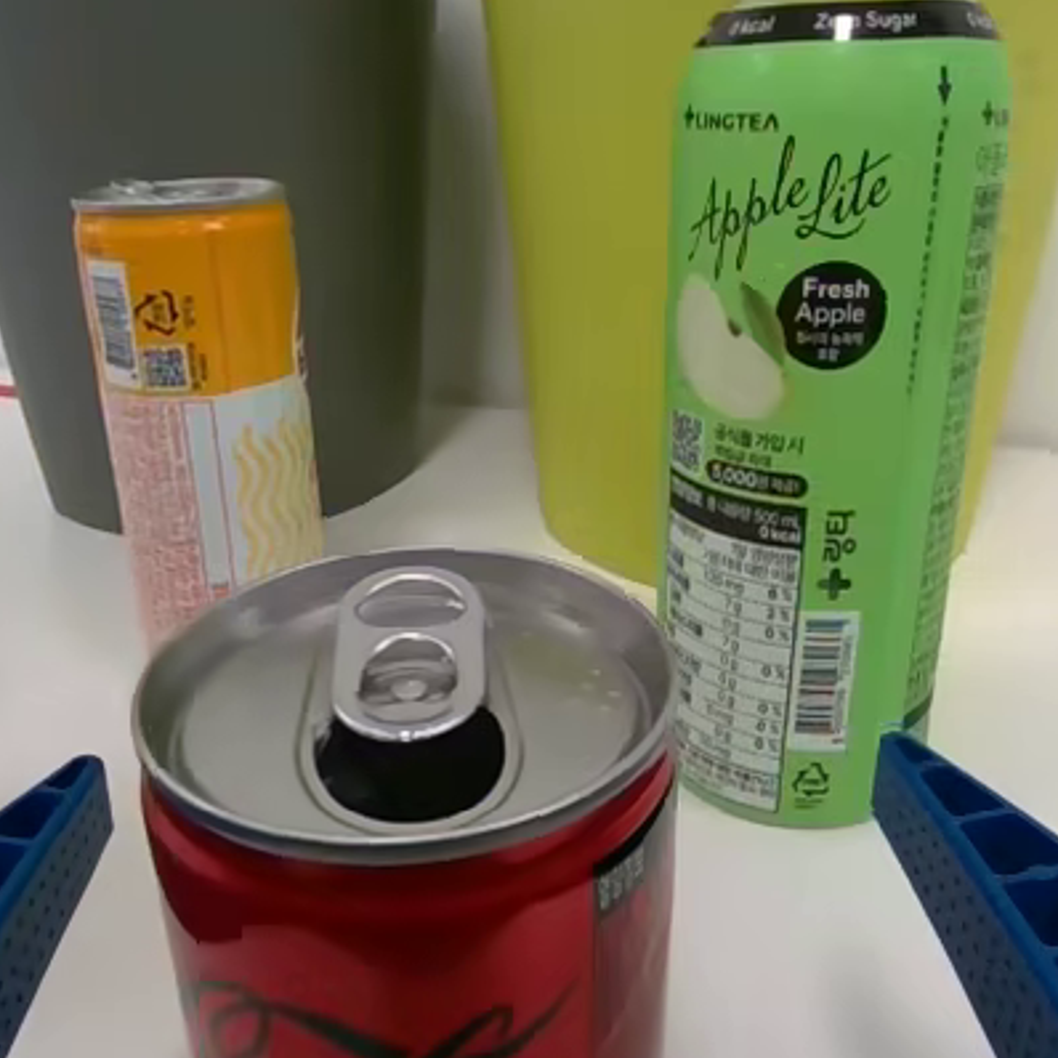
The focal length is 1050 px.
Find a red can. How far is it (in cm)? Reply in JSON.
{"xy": [413, 926], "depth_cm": 8.1}
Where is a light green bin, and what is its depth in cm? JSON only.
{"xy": [620, 128], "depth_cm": 28.4}
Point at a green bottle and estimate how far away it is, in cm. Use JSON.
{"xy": [828, 341], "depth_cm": 18.9}
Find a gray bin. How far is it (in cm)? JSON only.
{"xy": [155, 128], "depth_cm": 32.2}
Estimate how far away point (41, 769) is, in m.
0.26
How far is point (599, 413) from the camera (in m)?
0.33
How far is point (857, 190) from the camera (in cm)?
17.9
